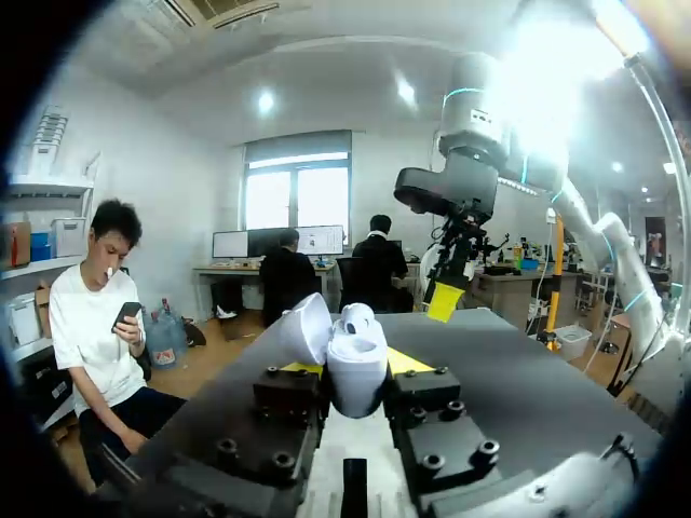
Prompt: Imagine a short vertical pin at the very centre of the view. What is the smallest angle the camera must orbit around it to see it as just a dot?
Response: Approximately 86 deg.

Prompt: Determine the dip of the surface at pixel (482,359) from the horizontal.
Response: Approximately 0 deg.

